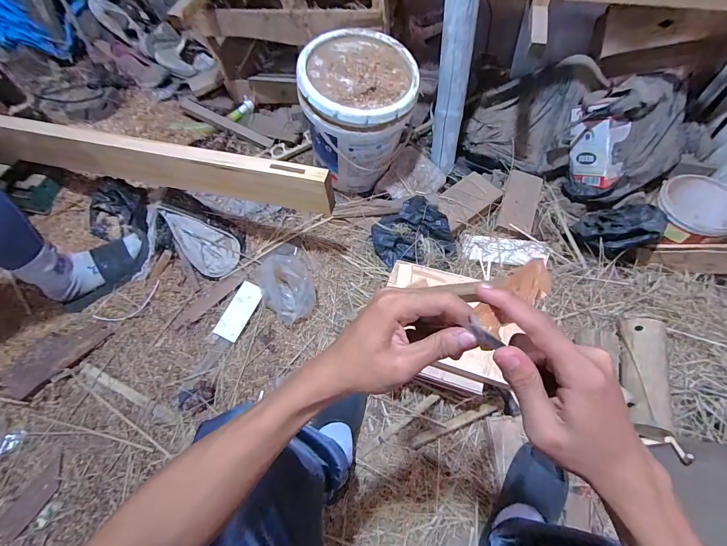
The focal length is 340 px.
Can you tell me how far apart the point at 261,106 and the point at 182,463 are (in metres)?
1.210

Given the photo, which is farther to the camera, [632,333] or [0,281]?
[0,281]

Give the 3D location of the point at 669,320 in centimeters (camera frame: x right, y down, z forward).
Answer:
(69.3, 10.8, 76.3)

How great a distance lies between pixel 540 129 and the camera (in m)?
1.021

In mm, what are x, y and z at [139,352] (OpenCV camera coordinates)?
(-554, 196, 845)

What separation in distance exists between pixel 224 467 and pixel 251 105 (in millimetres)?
1208

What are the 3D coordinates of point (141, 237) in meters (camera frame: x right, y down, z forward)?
(-0.613, -0.098, 0.950)

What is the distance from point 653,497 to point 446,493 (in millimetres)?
565

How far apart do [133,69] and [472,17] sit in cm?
115.3

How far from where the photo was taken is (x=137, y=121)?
111.8 centimetres

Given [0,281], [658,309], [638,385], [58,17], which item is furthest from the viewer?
[58,17]

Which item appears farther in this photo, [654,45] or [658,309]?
[654,45]

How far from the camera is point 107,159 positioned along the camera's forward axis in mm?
981

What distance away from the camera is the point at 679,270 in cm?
83.5

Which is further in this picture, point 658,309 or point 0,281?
point 0,281

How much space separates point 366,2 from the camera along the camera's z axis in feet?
2.761

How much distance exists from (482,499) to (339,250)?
67.7 centimetres

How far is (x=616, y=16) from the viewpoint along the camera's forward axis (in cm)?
97.5

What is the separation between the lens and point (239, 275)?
0.927 meters

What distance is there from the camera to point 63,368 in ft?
2.651

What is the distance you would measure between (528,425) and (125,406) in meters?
0.899

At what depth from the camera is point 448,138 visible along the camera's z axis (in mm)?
993

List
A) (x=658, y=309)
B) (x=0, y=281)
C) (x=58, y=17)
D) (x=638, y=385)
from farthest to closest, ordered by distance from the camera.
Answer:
1. (x=58, y=17)
2. (x=0, y=281)
3. (x=658, y=309)
4. (x=638, y=385)
